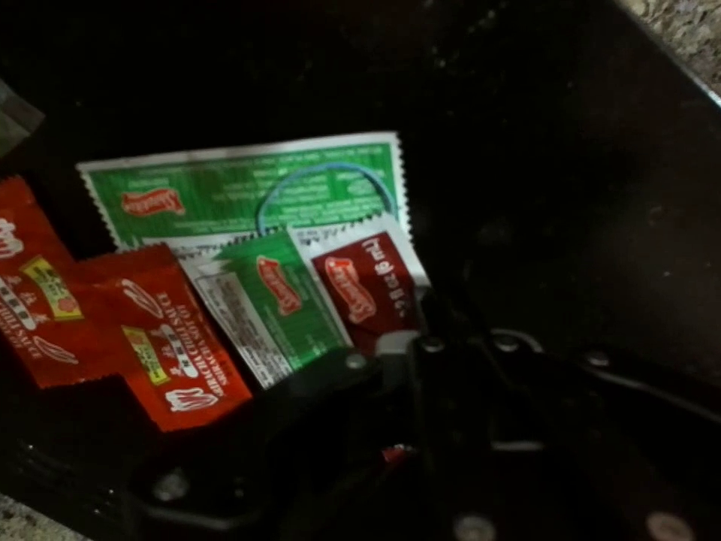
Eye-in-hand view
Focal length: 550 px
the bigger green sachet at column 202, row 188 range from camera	16.1 centimeters
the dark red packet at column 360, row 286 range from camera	17.0 centimeters
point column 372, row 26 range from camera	13.3 centimeters
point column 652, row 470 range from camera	8.2 centimeters
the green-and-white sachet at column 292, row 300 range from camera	17.7 centimeters
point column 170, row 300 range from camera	18.1 centimeters
